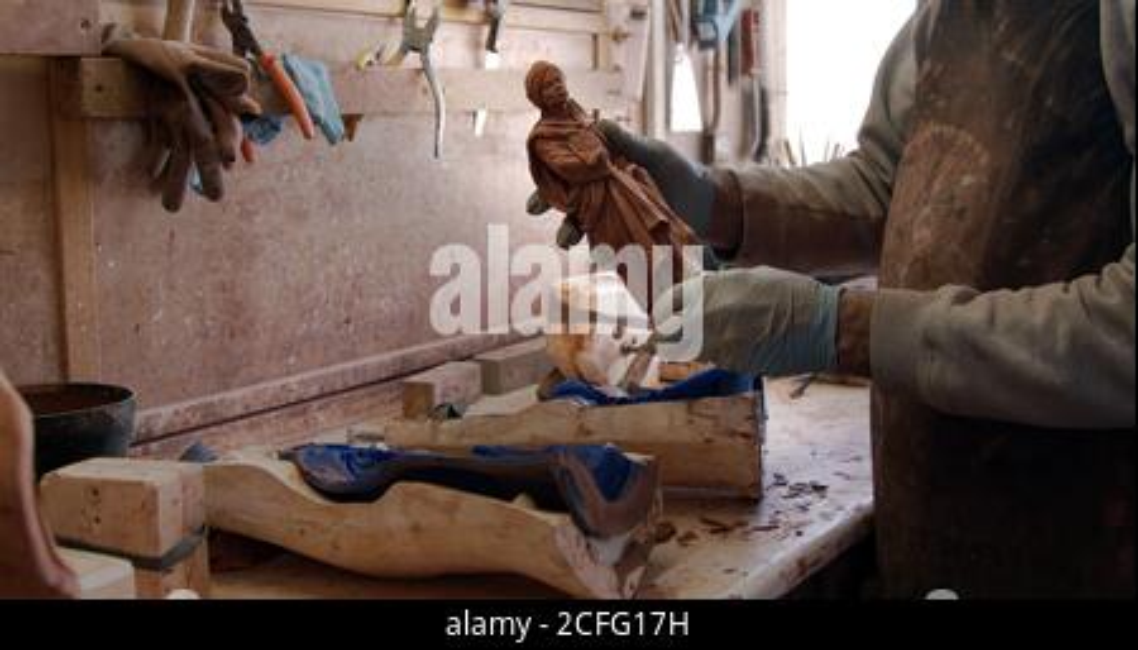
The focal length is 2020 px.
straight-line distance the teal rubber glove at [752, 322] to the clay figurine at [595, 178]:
0.28 meters.
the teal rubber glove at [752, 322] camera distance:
1.90 meters.
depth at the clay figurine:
2.09 meters.
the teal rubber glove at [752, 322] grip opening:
0.10 meters.
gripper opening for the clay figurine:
0.08 meters.
